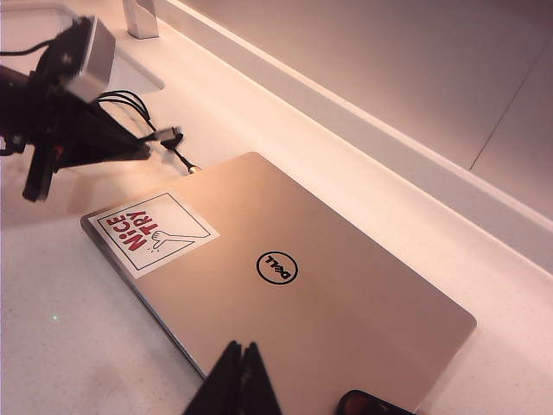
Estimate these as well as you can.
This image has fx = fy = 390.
Q: I need the distance from the fingertips to the red-and-white sticker seen at (x=149, y=233). Reply in plain English.
A: I'd put it at 12.2 inches.
Q: Please report the distance between the fingertips and the laptop seen at (x=231, y=252). Reply in plain English.
A: Around 11.3 inches, I'd say.
